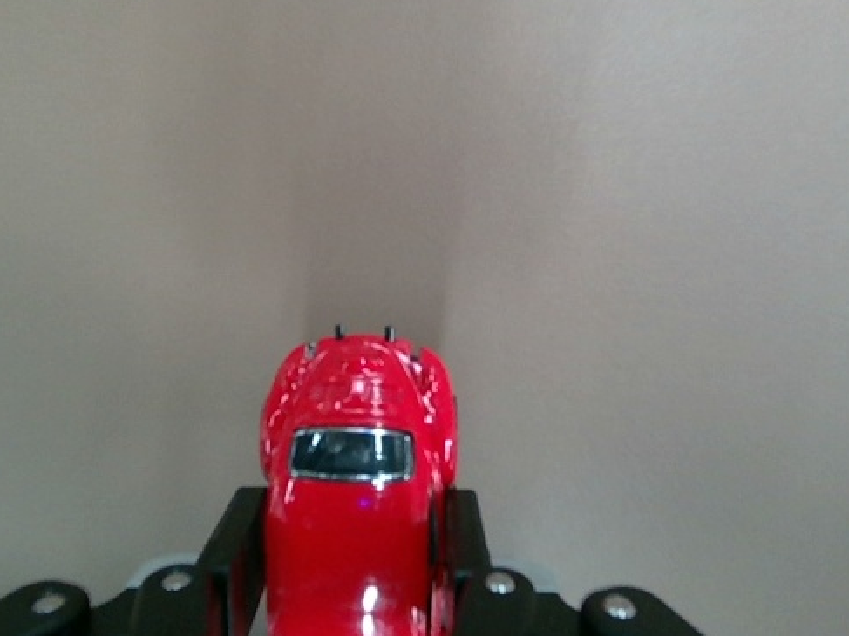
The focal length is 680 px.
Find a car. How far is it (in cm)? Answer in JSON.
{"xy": [358, 427], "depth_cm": 14.4}
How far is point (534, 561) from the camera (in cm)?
18.9
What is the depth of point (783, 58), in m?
0.171
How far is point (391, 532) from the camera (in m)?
0.138
